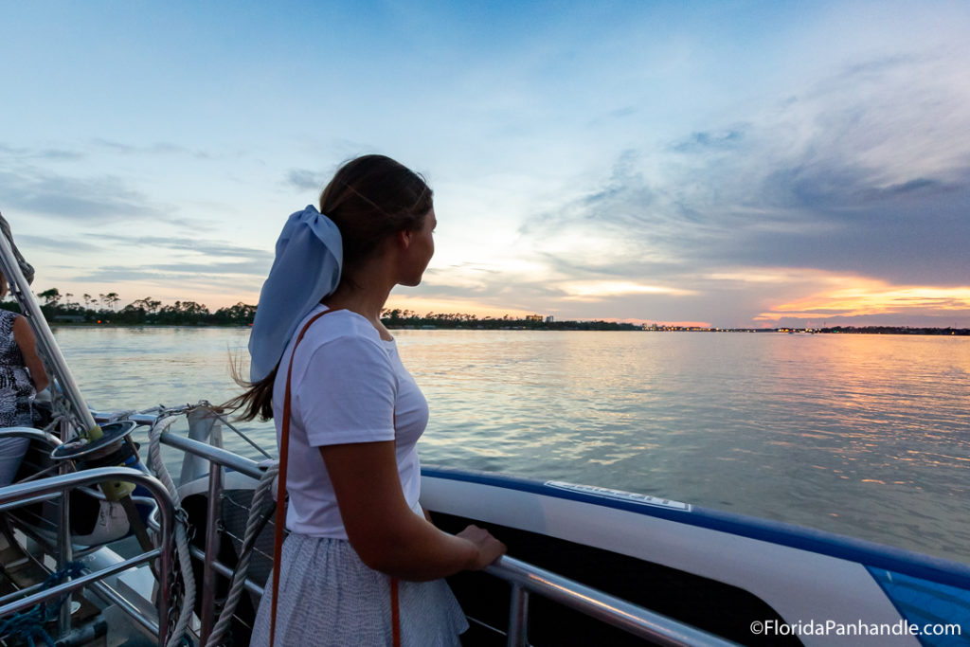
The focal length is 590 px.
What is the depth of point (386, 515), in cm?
105.3
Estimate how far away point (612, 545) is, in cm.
181.8
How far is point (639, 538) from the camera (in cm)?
177.7
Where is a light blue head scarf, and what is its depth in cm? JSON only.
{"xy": [294, 284], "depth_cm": 124.0}
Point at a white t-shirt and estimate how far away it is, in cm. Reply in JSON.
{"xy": [345, 412], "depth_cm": 102.2}
